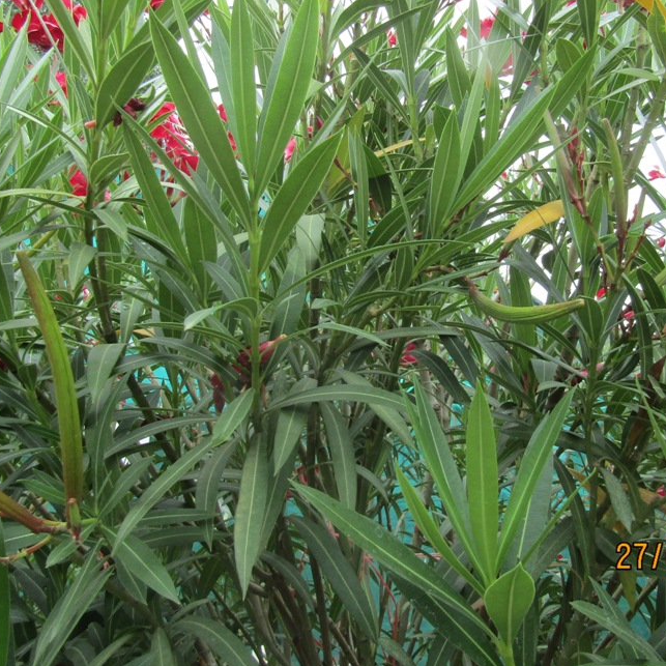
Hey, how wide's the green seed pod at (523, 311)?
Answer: 1.2cm.
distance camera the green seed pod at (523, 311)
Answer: 63.4cm.
